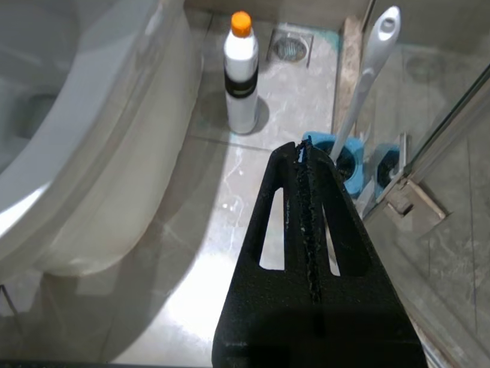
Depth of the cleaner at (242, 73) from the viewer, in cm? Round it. About 65cm.
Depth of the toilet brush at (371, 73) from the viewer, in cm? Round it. About 43cm.
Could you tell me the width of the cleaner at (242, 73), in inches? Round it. Somewhere near 2in.
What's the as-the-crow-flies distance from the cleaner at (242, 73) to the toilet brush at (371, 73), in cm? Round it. Approximately 28cm.
